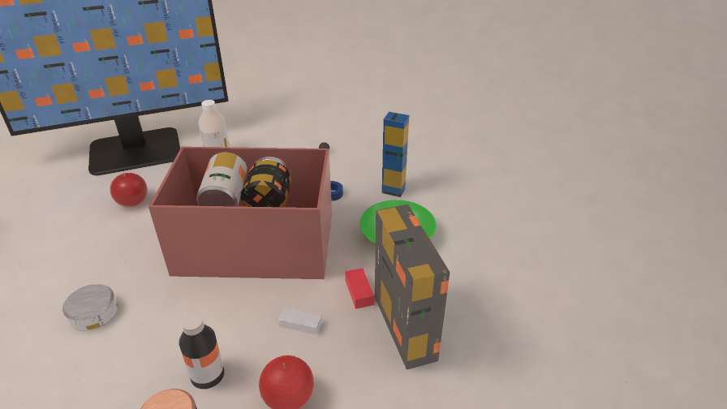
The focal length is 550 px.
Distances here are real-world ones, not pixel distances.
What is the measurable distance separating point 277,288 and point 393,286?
0.27m

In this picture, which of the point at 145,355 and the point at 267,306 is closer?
the point at 145,355

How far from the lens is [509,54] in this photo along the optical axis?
191.6cm

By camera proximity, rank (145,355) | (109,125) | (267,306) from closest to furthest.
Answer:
(145,355) → (267,306) → (109,125)

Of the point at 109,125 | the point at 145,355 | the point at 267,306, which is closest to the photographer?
the point at 145,355

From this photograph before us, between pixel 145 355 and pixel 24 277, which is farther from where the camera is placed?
pixel 24 277

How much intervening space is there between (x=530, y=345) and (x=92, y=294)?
2.525ft

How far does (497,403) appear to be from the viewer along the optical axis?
84.6cm

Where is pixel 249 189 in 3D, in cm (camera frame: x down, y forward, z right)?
(-2.8, 101.7, -21.1)

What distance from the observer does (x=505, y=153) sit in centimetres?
141.0

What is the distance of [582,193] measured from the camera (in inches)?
50.16

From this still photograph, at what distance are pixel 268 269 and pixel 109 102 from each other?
0.63 meters

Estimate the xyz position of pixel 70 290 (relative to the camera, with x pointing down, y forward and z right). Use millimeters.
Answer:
(161, 1036, -552)

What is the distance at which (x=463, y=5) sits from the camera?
2337mm

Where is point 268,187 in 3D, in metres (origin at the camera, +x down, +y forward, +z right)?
(-0.031, 1.013, -0.174)

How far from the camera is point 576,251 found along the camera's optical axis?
1117mm

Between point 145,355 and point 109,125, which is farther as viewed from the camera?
point 109,125

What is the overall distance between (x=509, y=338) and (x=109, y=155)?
1.06m

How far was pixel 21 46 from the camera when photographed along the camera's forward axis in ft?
3.90

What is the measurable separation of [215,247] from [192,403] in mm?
346

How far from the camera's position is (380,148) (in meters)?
1.43

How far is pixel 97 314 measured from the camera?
37.28 inches

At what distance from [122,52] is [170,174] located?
410 mm
